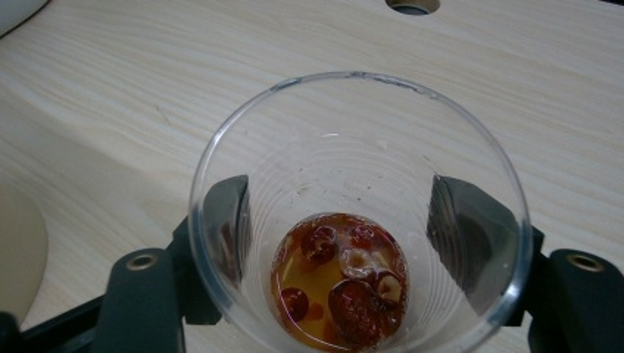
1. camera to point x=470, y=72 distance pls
235 millimetres.
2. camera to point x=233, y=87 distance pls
227 millimetres.
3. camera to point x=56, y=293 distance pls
147 millimetres.
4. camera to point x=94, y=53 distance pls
250 millimetres.
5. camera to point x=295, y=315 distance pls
95 millimetres.
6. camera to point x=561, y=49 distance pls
252 millimetres.
